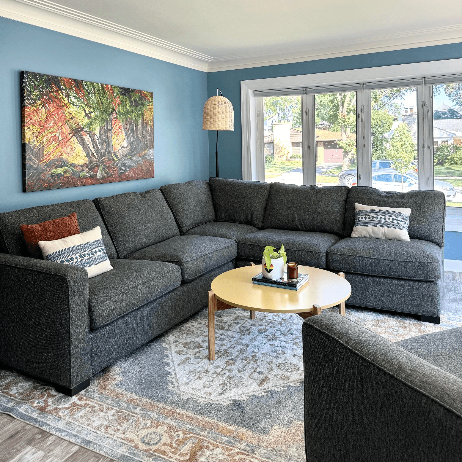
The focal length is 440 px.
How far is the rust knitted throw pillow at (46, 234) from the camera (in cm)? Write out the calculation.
Endpoints: (24, 243), (79, 231)
Real size ~ 35.7 cm
Apparent size = sqrt((79 - 24)**2 + (243 - 231)**2) = 56 px
Depth = focal length * real size / apparent size = 440 * 35.7 / 56 = 280.5 cm
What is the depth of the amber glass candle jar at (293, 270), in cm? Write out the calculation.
Endpoints: (292, 262), (293, 279)
Real size ~ 10.8 cm
Apparent size = sqrt((293 - 292)**2 + (279 - 262)**2) = 17 px
Depth = focal length * real size / apparent size = 440 * 10.8 / 17 = 279.5 cm
